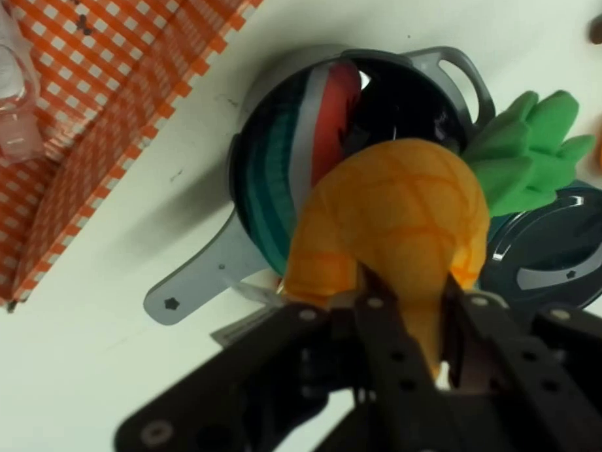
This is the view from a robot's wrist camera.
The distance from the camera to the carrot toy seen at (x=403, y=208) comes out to 15.2 centimetres.
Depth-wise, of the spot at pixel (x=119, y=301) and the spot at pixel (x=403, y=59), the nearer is the spot at pixel (x=403, y=59).
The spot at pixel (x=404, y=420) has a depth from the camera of 7.8 centimetres.
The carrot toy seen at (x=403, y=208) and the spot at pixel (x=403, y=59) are 8.3 centimetres apart.
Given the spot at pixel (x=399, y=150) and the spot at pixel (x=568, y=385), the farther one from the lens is the spot at pixel (x=399, y=150).
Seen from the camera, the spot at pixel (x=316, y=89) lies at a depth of 20.8 centimetres.
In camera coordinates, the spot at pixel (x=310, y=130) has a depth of 20.5 centimetres.
